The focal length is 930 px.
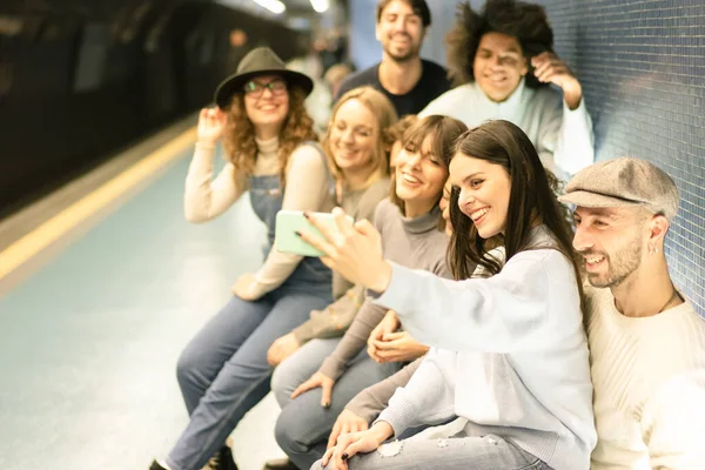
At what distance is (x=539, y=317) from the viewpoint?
6.47 feet

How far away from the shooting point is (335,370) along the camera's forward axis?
3148 millimetres

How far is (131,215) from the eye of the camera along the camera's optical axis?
29.1 ft

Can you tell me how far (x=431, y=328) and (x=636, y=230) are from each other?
19.9 inches

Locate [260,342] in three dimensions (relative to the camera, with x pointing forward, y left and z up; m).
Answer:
(3.57, 0.36, -0.41)

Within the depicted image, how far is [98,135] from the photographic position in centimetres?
1600

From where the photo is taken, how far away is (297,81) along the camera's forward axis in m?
3.92

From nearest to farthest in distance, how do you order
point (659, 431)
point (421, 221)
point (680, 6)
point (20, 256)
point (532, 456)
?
point (659, 431), point (532, 456), point (680, 6), point (421, 221), point (20, 256)

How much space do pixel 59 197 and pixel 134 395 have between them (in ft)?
20.0

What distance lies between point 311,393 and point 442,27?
7.28 meters

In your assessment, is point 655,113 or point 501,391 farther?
point 655,113

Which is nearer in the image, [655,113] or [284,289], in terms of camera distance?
[655,113]

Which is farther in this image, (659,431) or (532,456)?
(532,456)

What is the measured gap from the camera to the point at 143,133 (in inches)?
734

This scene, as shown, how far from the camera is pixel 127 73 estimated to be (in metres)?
19.0

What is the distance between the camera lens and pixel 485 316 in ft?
6.08

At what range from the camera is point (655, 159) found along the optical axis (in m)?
2.93

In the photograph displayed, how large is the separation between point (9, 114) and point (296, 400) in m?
9.61

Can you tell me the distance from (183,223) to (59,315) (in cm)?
276

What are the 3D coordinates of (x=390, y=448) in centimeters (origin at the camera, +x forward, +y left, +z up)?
(235, -10, -54)

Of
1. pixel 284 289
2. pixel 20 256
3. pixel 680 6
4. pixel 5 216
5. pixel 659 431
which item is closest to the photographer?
pixel 659 431

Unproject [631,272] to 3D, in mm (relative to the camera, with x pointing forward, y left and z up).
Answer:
(1991, -598, -79)

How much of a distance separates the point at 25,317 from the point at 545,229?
439 cm
